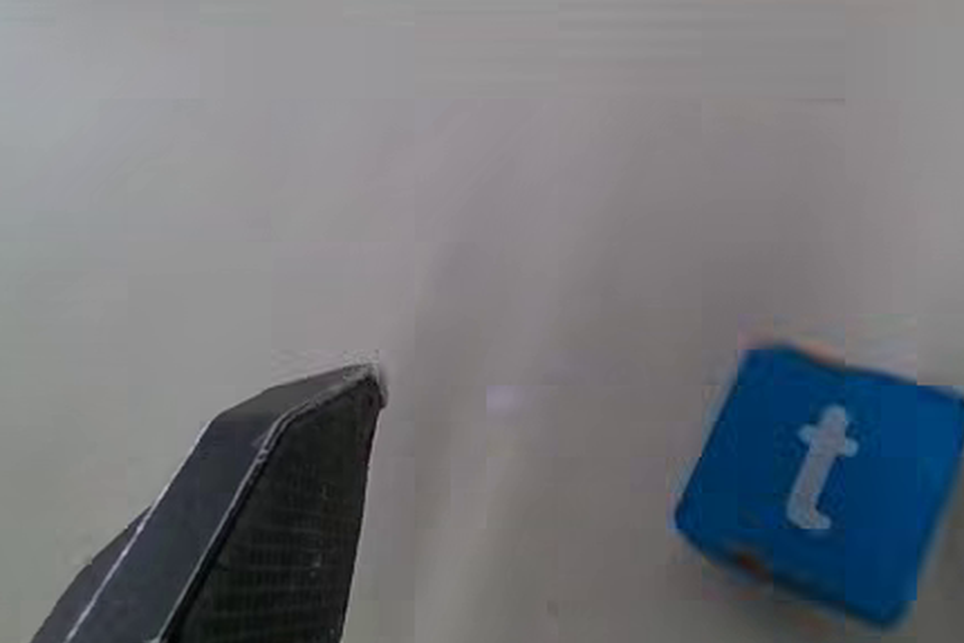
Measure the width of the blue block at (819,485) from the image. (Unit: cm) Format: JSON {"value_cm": 2.9}
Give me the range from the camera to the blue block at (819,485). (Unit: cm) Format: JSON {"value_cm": 11.0}
